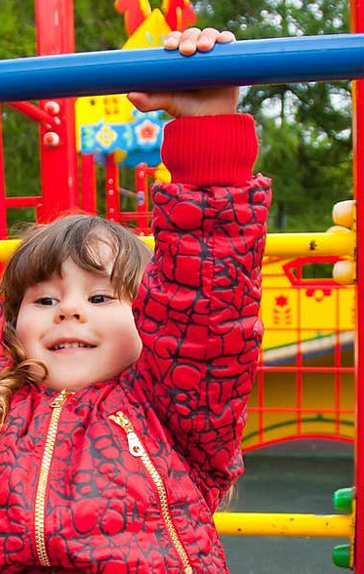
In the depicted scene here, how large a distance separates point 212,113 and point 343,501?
1124 millimetres

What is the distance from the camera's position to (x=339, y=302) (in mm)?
5895

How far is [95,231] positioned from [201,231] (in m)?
0.25

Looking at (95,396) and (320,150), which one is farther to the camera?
(320,150)

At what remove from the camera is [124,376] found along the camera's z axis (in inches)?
51.3

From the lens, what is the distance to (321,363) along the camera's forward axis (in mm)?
6773

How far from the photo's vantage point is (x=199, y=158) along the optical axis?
113 centimetres

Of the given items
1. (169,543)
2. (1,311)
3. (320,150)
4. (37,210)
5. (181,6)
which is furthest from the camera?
(320,150)

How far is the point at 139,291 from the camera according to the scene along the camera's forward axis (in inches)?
48.7

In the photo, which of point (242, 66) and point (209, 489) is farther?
point (209, 489)

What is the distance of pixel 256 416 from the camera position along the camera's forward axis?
6.05m

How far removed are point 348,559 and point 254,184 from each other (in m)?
1.06

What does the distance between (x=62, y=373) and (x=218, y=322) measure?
22 centimetres

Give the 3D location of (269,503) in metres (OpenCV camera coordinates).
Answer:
(0.48, 1.16, 5.80)

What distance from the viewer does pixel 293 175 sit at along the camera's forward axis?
12627 mm

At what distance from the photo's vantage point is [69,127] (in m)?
2.98

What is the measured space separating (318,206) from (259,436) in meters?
7.19

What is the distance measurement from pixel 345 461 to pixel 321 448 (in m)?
0.55

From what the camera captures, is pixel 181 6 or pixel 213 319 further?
pixel 181 6

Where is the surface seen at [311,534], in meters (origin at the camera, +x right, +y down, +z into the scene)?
(0.25, 0.48, 2.08)

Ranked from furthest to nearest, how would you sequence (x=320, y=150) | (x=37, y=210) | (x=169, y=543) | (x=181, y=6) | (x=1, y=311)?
(x=320, y=150)
(x=181, y=6)
(x=37, y=210)
(x=1, y=311)
(x=169, y=543)

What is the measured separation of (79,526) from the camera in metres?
1.10

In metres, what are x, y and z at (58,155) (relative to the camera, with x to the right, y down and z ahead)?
(-0.34, -0.35, 2.99)
